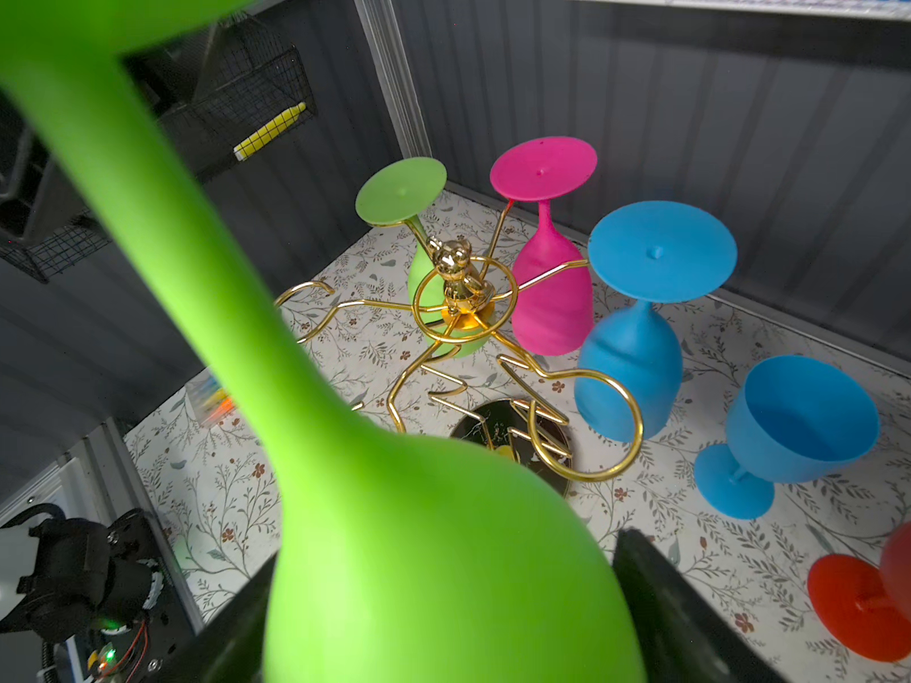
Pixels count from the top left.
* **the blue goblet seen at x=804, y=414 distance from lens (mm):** 329
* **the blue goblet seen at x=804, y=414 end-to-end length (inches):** 7
